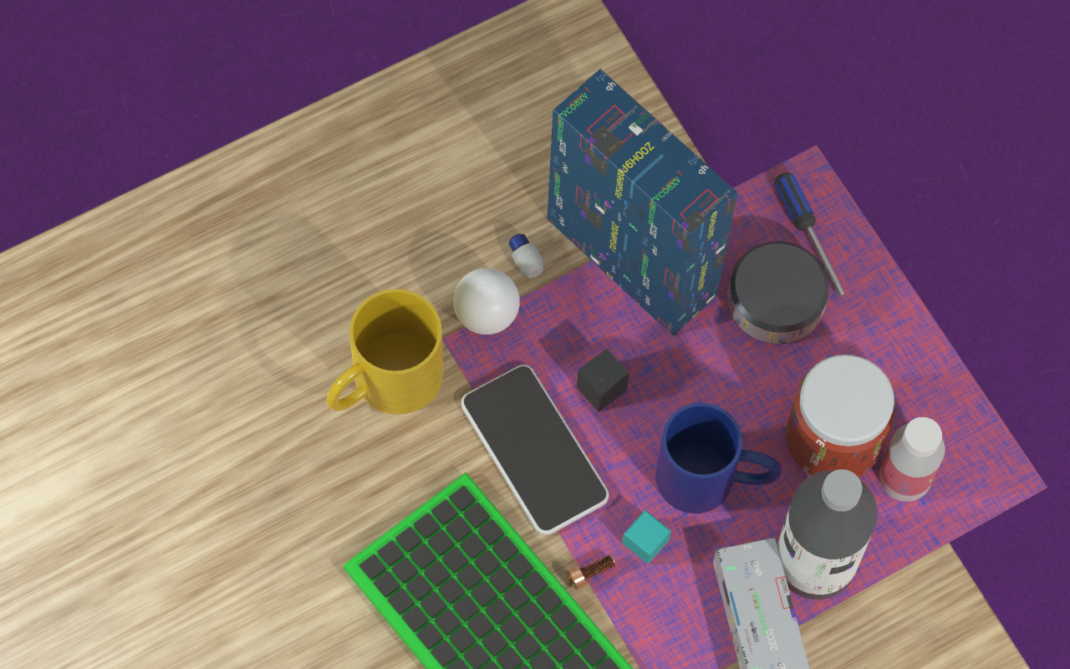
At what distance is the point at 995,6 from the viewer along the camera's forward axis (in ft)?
11.186

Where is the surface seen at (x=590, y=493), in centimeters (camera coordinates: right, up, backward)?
(4.7, -13.3, -228.5)

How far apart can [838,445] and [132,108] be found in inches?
54.38

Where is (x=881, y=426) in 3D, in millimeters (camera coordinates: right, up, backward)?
(282, -74, -2217)

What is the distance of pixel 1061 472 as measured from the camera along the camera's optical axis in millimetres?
3174

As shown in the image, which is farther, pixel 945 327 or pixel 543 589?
pixel 945 327

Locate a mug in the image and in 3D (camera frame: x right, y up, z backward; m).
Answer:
(705,459), at (0.144, -0.106, -2.303)

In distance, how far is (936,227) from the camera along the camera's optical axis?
3.292 metres

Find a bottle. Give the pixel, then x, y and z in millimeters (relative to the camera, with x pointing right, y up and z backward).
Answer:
(826, 533), at (228, -156, -2134)

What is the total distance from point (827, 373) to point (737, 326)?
14.3 cm

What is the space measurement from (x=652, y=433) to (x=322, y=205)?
356 millimetres

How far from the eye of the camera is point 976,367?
3.223 meters

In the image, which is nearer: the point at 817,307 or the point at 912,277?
the point at 817,307

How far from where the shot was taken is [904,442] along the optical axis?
221.6cm

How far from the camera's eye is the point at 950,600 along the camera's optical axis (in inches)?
89.16

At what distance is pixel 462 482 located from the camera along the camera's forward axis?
2.281m

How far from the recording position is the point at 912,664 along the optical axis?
7.359 feet

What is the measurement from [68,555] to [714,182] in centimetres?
61.9

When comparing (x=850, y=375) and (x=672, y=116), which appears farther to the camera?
(x=672, y=116)
